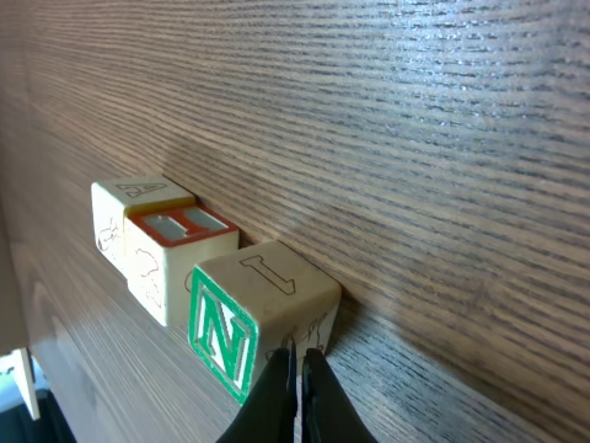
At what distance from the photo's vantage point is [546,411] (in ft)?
0.252

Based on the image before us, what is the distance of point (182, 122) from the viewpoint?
0.154m

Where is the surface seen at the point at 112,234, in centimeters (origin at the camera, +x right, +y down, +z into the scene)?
(-6.8, 0.5, 14.8)

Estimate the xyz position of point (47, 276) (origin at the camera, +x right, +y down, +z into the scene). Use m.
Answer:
(-0.253, 0.056, 0.407)

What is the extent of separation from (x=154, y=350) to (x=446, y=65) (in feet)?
0.692

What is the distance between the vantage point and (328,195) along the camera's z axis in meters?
0.107

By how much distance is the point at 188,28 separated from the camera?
0.457 feet

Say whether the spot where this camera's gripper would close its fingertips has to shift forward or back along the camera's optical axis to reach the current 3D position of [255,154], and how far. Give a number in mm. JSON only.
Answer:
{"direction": "forward", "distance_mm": 31}

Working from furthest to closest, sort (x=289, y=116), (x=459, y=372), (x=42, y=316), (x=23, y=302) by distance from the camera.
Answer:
1. (x=23, y=302)
2. (x=42, y=316)
3. (x=289, y=116)
4. (x=459, y=372)

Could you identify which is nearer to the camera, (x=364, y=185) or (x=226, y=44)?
(x=364, y=185)

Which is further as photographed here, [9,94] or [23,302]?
[23,302]

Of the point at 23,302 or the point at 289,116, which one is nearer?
the point at 289,116

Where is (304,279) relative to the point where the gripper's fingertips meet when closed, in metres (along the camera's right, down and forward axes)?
(0.002, -0.019, 0.013)

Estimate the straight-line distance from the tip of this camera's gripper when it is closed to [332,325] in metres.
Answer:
0.020

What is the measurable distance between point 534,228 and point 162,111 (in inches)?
5.59

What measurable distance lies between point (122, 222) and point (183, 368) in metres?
0.095

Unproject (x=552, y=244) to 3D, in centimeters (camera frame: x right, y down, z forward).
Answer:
(4.6, 0.4, 7.0)

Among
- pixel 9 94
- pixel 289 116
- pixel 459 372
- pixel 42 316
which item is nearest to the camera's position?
pixel 459 372

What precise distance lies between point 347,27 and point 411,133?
3.0cm

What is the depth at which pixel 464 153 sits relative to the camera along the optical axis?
0.079 metres

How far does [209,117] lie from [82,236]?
19.2 cm

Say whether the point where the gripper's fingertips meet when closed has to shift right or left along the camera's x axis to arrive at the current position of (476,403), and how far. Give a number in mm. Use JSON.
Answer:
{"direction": "right", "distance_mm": 39}

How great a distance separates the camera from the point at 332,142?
0.103 meters

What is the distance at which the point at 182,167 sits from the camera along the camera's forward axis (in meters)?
0.161

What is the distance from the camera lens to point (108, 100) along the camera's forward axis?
0.663 ft

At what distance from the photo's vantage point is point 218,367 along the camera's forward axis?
0.348ft
